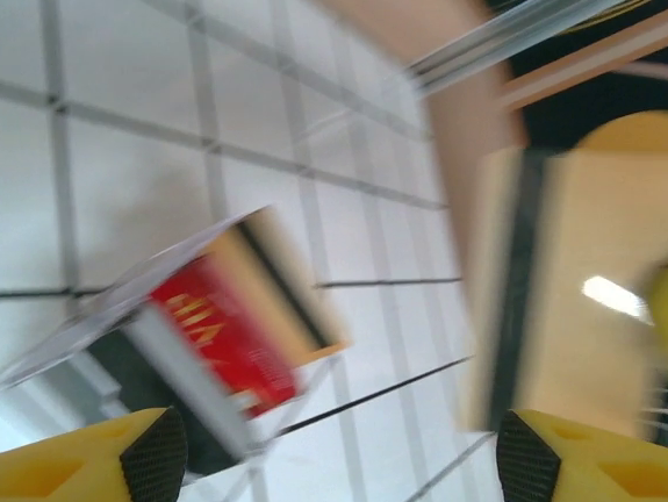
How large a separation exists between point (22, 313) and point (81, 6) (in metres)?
0.179

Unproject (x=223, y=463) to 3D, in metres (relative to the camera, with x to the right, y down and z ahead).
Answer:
(-0.050, 0.096, 0.205)

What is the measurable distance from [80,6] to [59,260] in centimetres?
15.1

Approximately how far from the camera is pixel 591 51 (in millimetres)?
598

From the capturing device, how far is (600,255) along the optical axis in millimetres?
125

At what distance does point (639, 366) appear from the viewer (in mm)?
129

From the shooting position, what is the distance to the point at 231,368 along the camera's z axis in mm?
220

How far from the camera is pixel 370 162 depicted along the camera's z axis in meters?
0.495

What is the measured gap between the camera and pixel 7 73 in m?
0.223

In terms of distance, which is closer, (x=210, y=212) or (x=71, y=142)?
(x=71, y=142)

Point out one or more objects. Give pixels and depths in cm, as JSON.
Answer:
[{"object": "red card", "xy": [215, 331], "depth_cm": 21.6}, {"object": "held card", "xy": [546, 296], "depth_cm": 12.9}]

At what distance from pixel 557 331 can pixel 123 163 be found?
23.7cm

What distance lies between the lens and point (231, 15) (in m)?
0.369

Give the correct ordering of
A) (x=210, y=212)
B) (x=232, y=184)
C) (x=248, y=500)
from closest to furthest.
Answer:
(x=248, y=500), (x=210, y=212), (x=232, y=184)

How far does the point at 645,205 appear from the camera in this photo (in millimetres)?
120

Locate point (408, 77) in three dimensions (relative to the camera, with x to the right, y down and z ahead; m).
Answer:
(0.103, -0.241, 0.642)

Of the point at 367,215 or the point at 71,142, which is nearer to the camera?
the point at 71,142

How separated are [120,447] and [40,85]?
0.755ft
